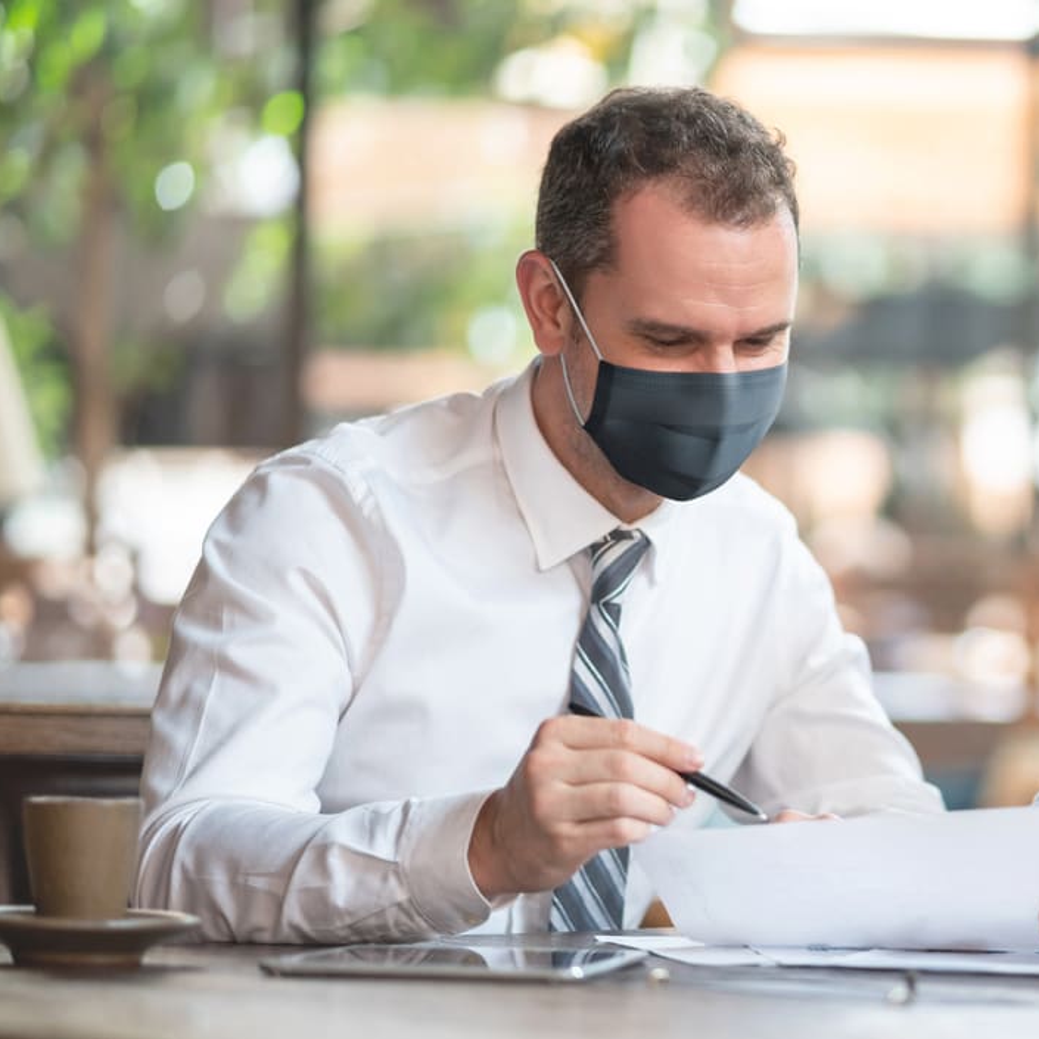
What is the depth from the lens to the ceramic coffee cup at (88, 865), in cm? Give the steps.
Edge pixels: (81, 797), (81, 920)
Physical size parallel to the image plane ~ 7.1 cm
Size in pixels = 920 - 797 = 123 px
Focal length ~ 4060 px
Depth = focal length * physical size / size in pixels = 4060 * 7.1 / 123 = 234.4 cm
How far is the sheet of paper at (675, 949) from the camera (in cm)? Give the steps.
Edge pixels: (605, 935), (772, 966)
Physical size parallel to the image plane ~ 10.4 cm
Size in pixels = sqrt((772 - 605)**2 + (966 - 935)**2) = 170 px
Depth = focal length * physical size / size in pixels = 4060 * 10.4 / 170 = 248.4 cm
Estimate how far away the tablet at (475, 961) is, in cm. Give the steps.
Edge pixels: (261, 961), (643, 961)
Physical size parallel to the image plane ~ 22.4 cm
Size in pixels = 643 - 261 = 382 px
Depth = focal length * physical size / size in pixels = 4060 * 22.4 / 382 = 238.1 cm
